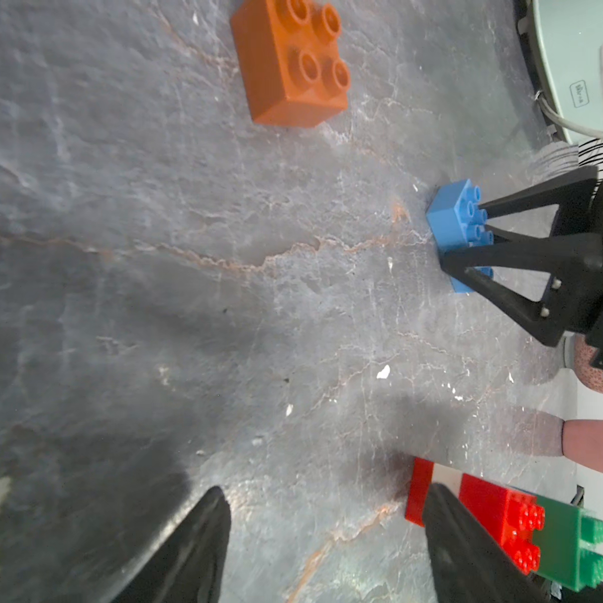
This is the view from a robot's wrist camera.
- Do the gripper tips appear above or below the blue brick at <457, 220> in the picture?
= below
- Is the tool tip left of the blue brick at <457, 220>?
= yes
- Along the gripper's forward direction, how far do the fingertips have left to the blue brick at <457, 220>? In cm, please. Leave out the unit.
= 13.8
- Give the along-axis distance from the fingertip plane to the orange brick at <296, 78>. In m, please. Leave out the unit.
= 0.063
